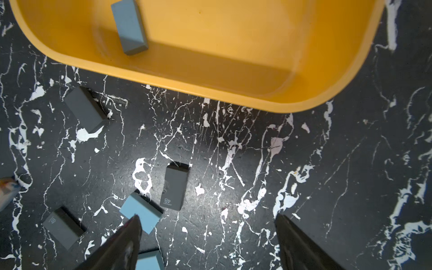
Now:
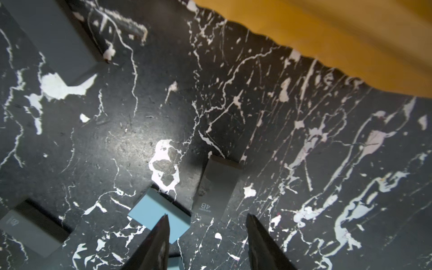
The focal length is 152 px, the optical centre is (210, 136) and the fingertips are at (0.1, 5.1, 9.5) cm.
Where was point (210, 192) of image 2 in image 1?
[169, 190]
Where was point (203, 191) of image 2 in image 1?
[165, 189]
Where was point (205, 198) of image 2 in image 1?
[166, 194]
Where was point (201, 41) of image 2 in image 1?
[154, 102]
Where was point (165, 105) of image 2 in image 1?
[139, 138]
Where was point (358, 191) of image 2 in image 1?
[280, 183]
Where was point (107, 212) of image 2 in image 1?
[108, 213]
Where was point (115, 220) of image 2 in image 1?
[113, 219]
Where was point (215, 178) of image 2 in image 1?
[170, 179]
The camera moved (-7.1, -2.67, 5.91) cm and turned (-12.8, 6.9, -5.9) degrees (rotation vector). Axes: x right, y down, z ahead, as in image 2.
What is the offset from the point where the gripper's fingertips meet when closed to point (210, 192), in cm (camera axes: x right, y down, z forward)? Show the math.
Match in image 1: (169, 190)
Lens distortion: small
With the camera's turn undone = (169, 190) rotated by (12.8, -6.9, 5.9) degrees = (148, 150)
Disparity in x = 148 − 210 = -62 px
Pixels from centre = 148 − 210 = -62 px
Depth = (focal length × move right − pixels from centre × move ahead) / disparity = (152 × (-7.1) − (-62) × 5.91) / (-62) = (-1079.2 − (-366.42)) / (-62) = -712.78 / (-62) = 11.5 cm
Right of the camera ≈ 0.0 cm
Down from the camera ≈ 4.0 cm
From the fingertips = (right, down, depth) − fingertips = (0.0, 4.0, 11.5) − (0.1, 5.1, 9.5) = (-0.1, -1.1, 2.0) cm
Between the fingers? no
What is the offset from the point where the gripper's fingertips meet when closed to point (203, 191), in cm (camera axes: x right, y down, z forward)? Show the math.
Match in image 1: (165, 189)
Lens distortion: small
With the camera's turn undone = (165, 189) rotated by (12.8, -6.9, 5.9) degrees = (143, 149)
Disparity in x = 143 − 203 = -60 px
Pixels from centre = 143 − 210 = -67 px
Depth = (focal length × move right − pixels from centre × move ahead) / disparity = (152 × (-7.1) − (-67) × 5.91) / (-60) = (-1079.2 − (-395.97)) / (-60) = -683.23 / (-60) = 11.4 cm
Right of the camera ≈ -0.5 cm
Down from the camera ≈ 3.8 cm
From the fingertips = (right, down, depth) − fingertips = (-0.5, 3.8, 11.4) − (0.1, 5.1, 9.5) = (-0.6, -1.3, 1.9) cm
Between the fingers? no
